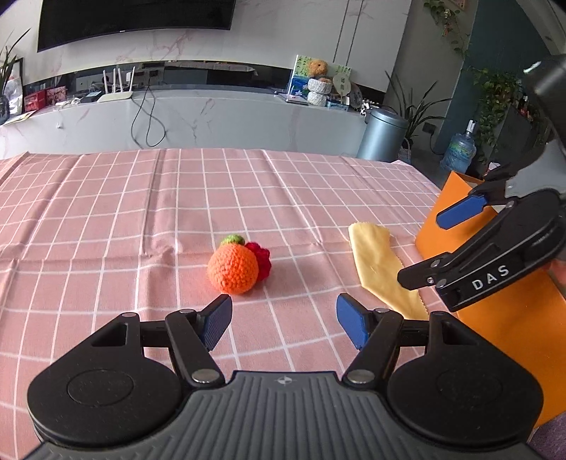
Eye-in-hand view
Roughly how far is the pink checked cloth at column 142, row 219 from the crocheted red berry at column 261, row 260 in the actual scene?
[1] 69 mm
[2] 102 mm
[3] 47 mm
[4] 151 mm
[4] 151 mm
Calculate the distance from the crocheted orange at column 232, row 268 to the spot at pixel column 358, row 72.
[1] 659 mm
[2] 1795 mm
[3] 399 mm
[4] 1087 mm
[2] 1795 mm
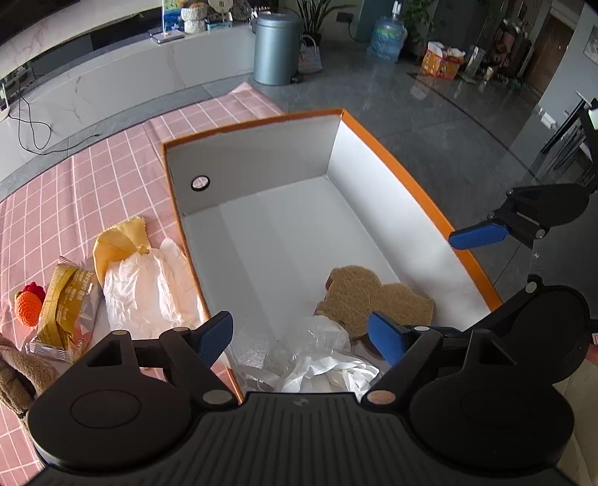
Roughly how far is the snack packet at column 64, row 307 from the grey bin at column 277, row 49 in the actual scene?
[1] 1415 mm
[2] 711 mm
[1] 1415 mm
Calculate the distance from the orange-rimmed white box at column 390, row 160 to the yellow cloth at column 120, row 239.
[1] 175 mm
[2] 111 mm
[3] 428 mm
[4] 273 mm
[4] 273 mm
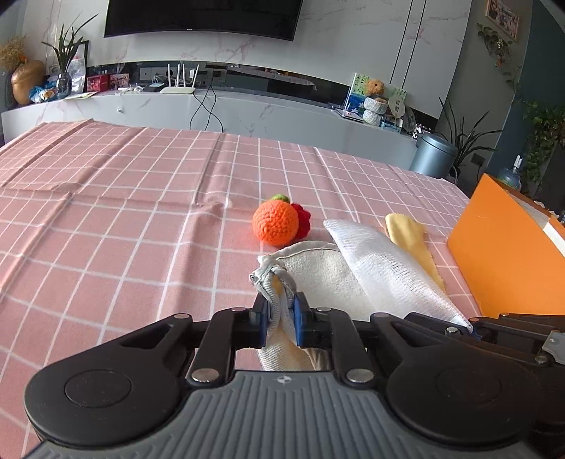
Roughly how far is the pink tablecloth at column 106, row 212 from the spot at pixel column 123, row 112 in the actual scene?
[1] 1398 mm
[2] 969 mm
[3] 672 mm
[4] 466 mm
[1] 1398 mm
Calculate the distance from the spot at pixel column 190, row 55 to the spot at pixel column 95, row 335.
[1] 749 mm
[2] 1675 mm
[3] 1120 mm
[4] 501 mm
[2] 1675 mm
